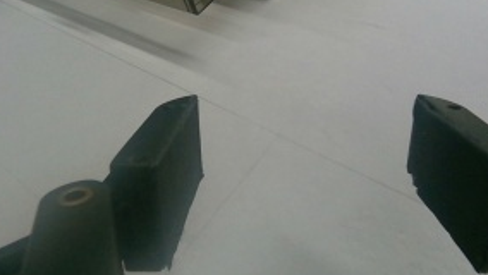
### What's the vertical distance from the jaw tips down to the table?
about 67 mm

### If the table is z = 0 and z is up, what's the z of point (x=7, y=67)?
about 0 mm

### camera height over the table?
about 154 mm

